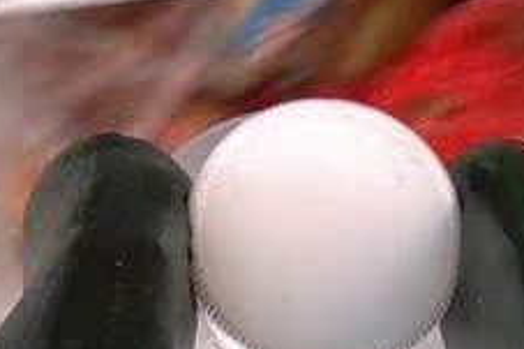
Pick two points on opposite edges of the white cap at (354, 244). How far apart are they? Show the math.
Physical size: about 2.6 cm
Edges: (195, 244), (455, 244)
Size in the image = 455 - 195 = 260 px
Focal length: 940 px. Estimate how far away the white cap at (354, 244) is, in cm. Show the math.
Depth = focal length * physical size / size in the image = 940 * 2.6 / 260 = 9.4 cm
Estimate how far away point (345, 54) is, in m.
0.53
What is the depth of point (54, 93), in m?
0.41
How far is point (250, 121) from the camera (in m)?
0.10
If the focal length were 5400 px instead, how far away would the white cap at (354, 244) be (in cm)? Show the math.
Depth = focal length * physical size / size in the image = 5400 * 2.6 / 260 = 54.0 cm
